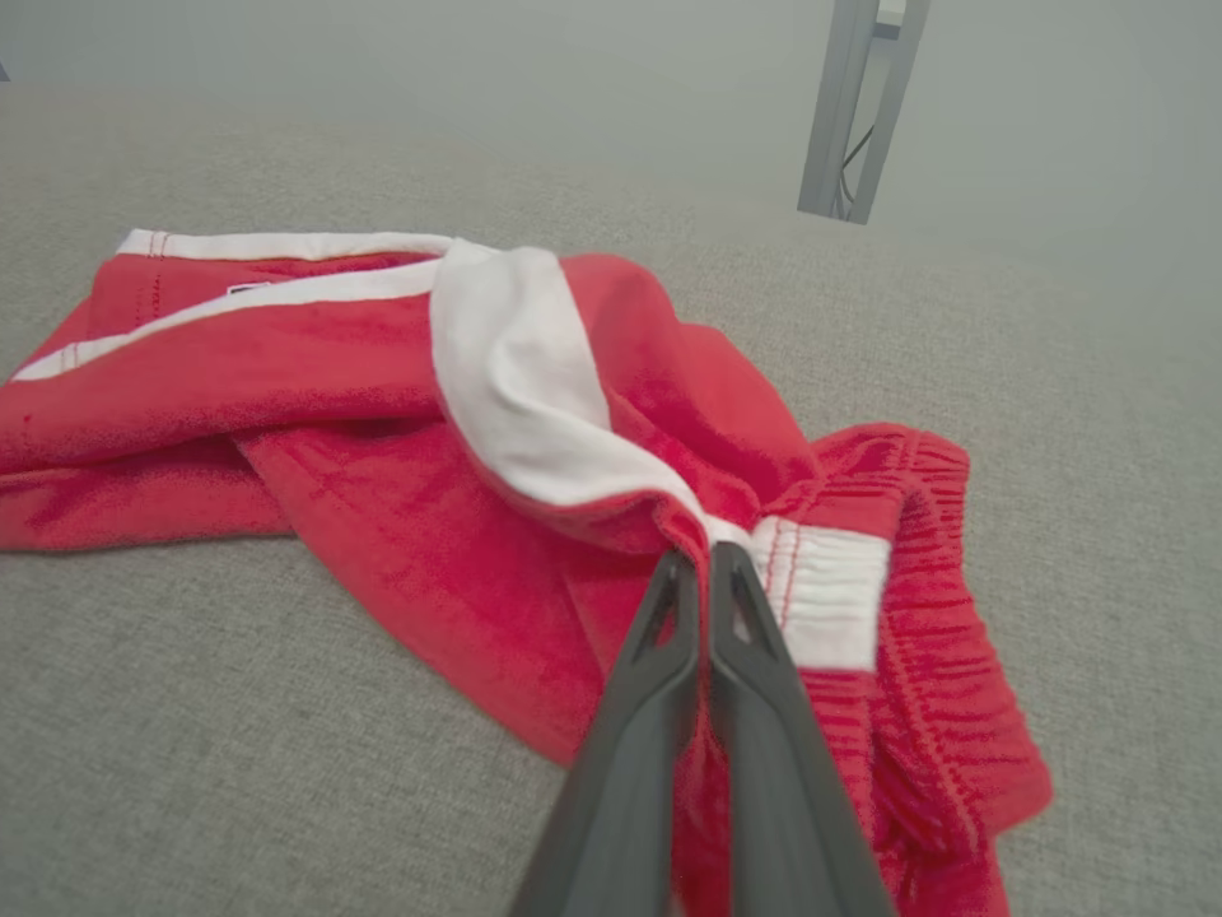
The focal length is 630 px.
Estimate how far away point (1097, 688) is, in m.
0.151
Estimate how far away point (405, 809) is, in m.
0.121
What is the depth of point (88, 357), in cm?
15.8
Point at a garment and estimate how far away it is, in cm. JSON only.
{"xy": [171, 412], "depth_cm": 14.3}
